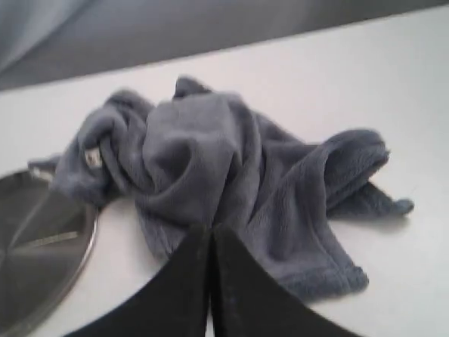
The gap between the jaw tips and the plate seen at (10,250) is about 17 in.
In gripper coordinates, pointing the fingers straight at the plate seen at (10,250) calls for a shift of 9 in left and 7 in down.
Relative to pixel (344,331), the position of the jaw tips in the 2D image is higher.
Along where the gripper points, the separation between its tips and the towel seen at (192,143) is 10 in.
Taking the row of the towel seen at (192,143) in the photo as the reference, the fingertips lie below it.
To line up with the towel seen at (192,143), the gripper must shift left.
